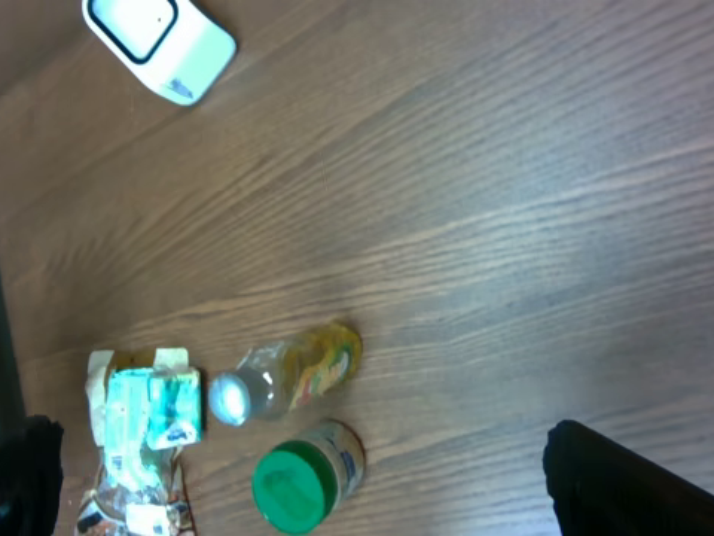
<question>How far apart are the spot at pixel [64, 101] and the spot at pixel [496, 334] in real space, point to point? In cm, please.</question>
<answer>around 58.5 cm</answer>
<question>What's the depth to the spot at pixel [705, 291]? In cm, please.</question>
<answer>around 33.7 cm</answer>
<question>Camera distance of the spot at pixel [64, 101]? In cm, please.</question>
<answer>around 58.5 cm</answer>
